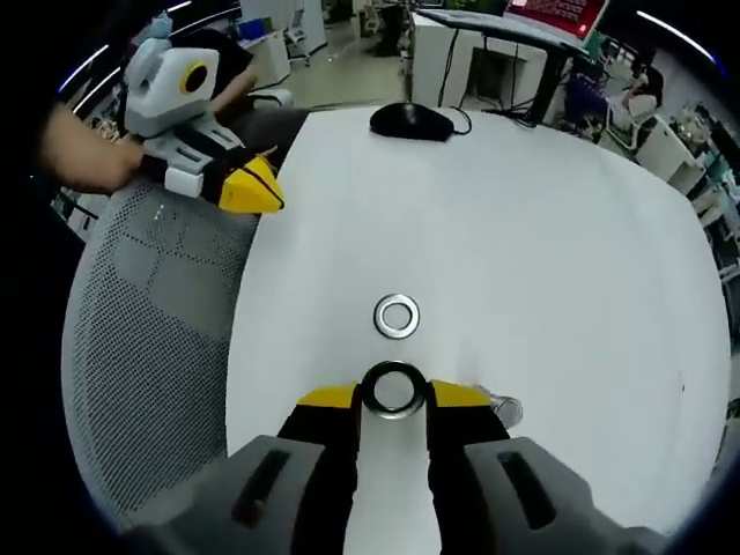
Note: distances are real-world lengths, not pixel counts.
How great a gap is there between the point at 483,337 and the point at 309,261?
165mm

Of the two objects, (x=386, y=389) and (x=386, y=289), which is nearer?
(x=386, y=389)

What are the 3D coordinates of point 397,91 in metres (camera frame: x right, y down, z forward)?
(0.125, -1.814, 1.902)

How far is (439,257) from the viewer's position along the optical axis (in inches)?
8.35

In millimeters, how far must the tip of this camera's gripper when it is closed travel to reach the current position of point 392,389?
50

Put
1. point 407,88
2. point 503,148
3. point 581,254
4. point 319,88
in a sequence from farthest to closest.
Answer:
point 319,88, point 407,88, point 503,148, point 581,254

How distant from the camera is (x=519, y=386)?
16.1 centimetres

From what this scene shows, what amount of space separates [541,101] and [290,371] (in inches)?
30.87

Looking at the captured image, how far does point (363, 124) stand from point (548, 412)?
1.363 ft

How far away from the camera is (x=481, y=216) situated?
22.9 centimetres

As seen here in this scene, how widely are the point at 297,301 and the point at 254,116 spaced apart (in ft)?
2.807

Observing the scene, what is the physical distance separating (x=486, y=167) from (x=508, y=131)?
0.127 m

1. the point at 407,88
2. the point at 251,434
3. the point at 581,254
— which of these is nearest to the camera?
the point at 251,434

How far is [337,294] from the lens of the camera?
7.95 inches

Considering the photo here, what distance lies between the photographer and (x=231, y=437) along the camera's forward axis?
149 millimetres

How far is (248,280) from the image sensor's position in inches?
8.35

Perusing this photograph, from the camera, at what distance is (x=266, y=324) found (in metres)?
0.193

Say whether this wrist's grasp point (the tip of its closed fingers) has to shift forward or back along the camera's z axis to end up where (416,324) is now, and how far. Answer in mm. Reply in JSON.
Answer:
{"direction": "forward", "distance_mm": 60}

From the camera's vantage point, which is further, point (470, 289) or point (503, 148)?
point (503, 148)

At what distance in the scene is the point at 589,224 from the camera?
22.4 centimetres

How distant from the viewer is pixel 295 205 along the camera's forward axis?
0.812 ft

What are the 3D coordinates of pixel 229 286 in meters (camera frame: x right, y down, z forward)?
(-0.160, 0.011, 0.215)

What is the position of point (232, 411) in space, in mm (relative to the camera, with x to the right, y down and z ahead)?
(-134, 120, 160)

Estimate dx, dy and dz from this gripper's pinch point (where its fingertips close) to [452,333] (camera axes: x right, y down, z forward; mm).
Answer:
(43, -10, 56)

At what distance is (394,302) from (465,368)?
0.255 ft

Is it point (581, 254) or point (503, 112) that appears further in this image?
point (503, 112)

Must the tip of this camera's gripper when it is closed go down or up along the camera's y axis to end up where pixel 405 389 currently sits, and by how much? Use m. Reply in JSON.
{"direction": "down", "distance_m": 0.029}
